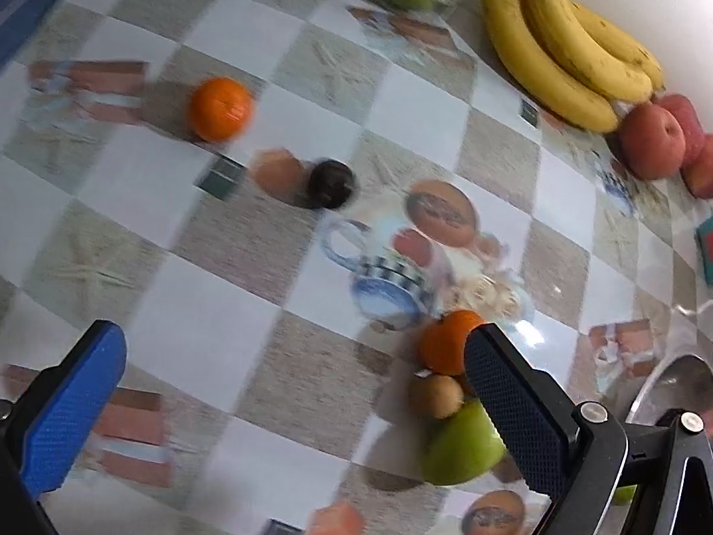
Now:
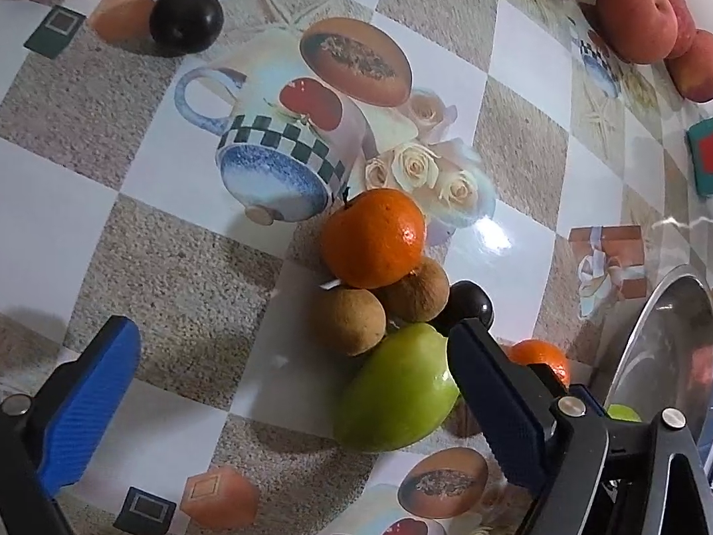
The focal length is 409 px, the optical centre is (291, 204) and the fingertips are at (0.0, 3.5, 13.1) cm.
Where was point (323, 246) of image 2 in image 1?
[419, 347]
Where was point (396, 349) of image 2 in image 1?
[466, 415]
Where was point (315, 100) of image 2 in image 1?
[415, 245]
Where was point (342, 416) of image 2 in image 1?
[427, 463]
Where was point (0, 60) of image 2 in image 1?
[173, 193]
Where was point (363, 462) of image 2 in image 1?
[437, 498]
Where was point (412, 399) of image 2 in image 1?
[474, 448]
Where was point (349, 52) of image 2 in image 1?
[437, 208]
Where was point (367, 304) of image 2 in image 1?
[448, 385]
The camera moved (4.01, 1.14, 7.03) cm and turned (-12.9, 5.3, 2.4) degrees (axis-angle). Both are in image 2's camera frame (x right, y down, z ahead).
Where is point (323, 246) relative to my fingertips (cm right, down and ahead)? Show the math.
Same point in image 1: (419, 347)
Lens distortion: too large to triangulate
Depth ≈ 13.6 cm
Right of the camera = (x - centre x) · depth / focal length = (323 - 291) · 13.6 / 409 = 1.1 cm
Down from the camera = (y - centre y) · depth / focal length = (246 - 204) · 13.6 / 409 = 1.4 cm
Offset = (right, down, depth) - fingertips = (1.1, 1.4, 13.6) - (0.0, 3.5, 13.1) = (1.1, -2.1, 0.5) cm
Between the fingers? no
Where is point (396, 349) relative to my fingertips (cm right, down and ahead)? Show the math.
Same point in image 1: (466, 415)
Lens distortion: too large to triangulate
Depth ≈ 12.6 cm
Right of the camera ≈ 3.5 cm
Down from the camera ≈ 4.8 cm
Offset = (right, down, depth) - fingertips = (3.5, 4.8, 12.6) - (0.0, 3.5, 13.1) = (3.5, 1.3, -0.5) cm
Between the fingers? maybe
